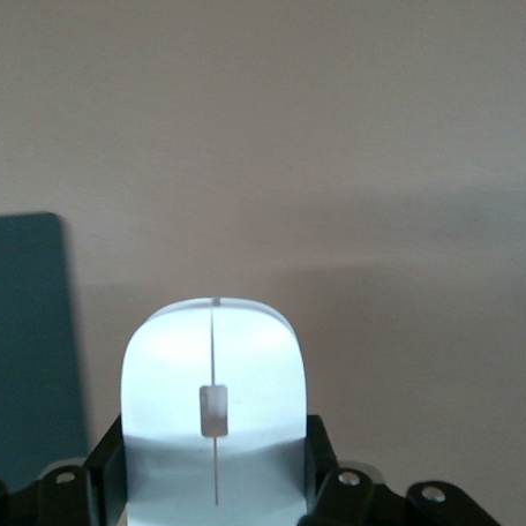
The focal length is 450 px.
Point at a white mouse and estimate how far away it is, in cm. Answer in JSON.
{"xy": [213, 408], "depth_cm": 13.8}
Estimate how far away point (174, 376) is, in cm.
13.7
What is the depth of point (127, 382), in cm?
14.0
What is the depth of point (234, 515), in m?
0.143
